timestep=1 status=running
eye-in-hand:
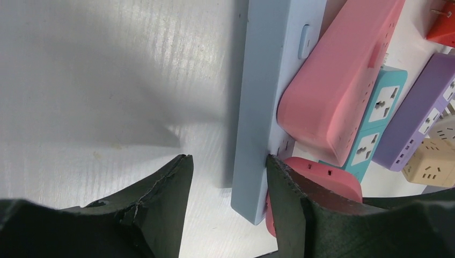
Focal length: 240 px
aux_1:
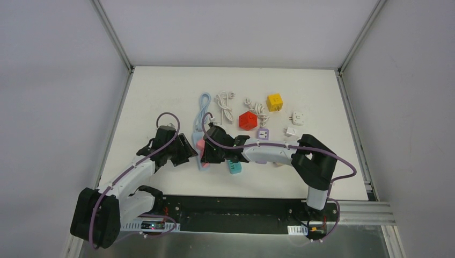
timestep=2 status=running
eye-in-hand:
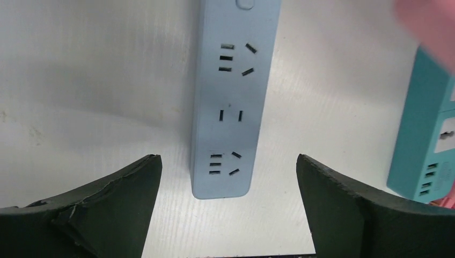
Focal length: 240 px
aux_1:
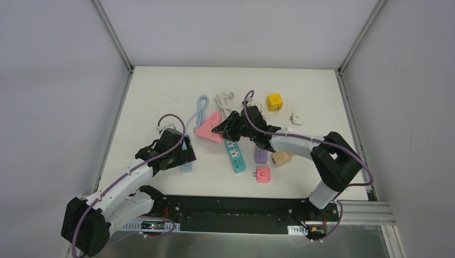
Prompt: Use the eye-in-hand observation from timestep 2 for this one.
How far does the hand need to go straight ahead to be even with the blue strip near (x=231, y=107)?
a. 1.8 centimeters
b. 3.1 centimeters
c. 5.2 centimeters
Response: b. 3.1 centimeters

